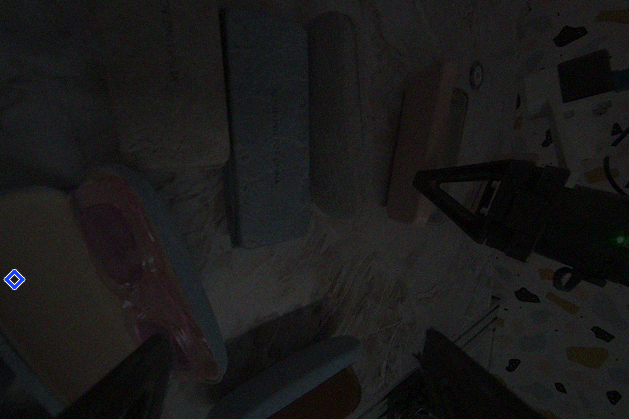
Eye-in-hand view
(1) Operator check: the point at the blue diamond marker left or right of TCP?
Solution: Left.
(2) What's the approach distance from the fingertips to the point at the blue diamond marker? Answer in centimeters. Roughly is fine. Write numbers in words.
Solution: Four centimetres.
